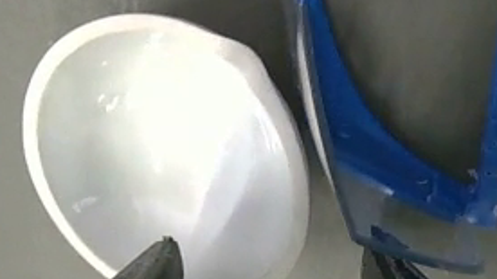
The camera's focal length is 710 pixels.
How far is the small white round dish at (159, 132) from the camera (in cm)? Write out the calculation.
Real size ~ 6.4 cm
Edge pixels: (25, 96), (306, 217)
Size in pixels = sqrt((306 - 25)**2 + (217 - 96)**2) = 306 px
Depth = focal length * real size / size in pixels = 710 * 6.4 / 306 = 14.8 cm
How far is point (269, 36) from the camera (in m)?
0.145
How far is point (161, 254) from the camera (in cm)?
13.0
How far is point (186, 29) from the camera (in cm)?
12.6
